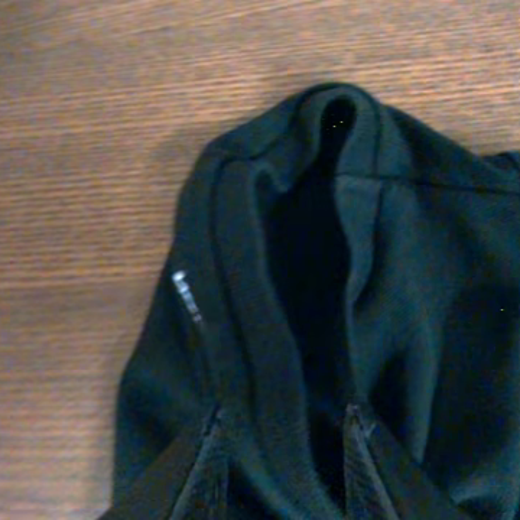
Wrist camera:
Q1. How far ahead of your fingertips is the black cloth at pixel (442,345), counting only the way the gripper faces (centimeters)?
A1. Looks like 4.0 cm.

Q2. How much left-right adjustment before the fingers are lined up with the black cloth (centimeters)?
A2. 4.5 cm to the right, more or less.

